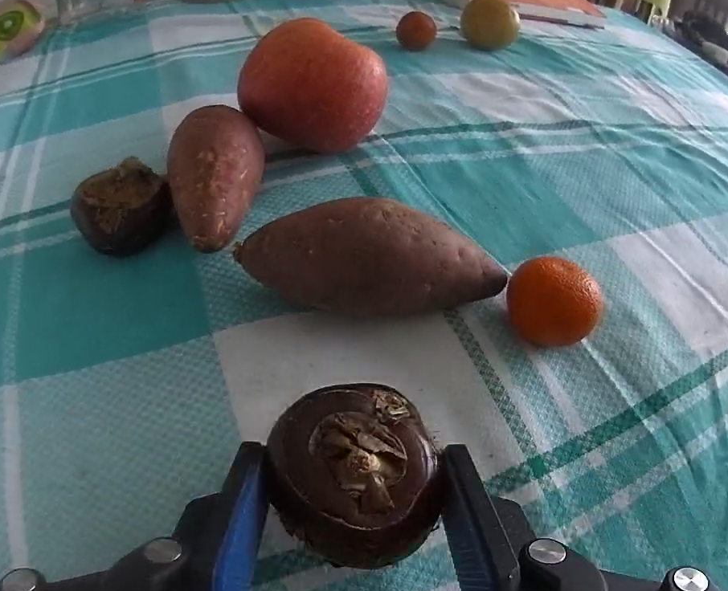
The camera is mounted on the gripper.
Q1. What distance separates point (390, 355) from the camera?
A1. Looks like 15.9 centimeters.

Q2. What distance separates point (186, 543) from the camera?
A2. Looks like 7.5 centimeters.

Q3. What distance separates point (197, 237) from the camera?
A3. Looks like 15.5 centimeters.

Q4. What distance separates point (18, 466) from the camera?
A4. Looks like 11.8 centimeters.

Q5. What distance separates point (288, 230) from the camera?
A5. Looks like 15.1 centimeters.

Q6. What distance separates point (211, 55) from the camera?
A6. Looks like 31.3 centimeters.

